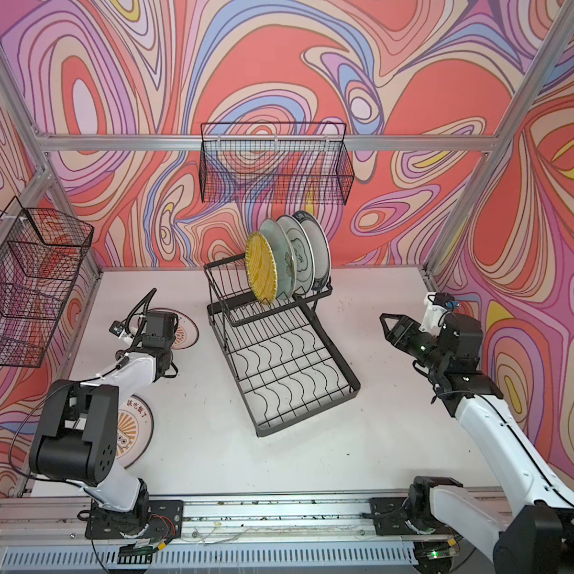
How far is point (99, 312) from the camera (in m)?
1.122
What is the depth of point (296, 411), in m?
0.888
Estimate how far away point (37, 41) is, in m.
0.755
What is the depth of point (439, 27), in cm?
75.0
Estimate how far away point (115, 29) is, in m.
0.749
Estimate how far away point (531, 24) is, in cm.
74.5
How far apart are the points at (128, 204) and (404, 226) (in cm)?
87.9
